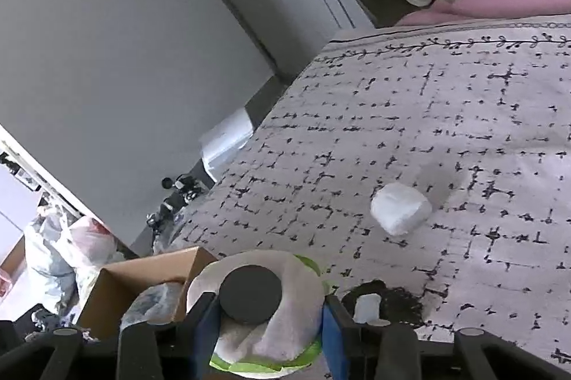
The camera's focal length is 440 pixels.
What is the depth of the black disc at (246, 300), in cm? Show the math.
Real span ≈ 2.0 cm
Edges: (236, 321), (263, 267)
Span in the image = √((263 − 236)² + (321 − 267)²) = 60 px
Distance from the camera = focal length × real span ÷ span in the image = 440 × 2.0 ÷ 60 = 14.7 cm
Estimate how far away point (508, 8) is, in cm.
48.3
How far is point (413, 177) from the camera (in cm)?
39.8
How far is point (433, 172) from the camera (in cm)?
38.4
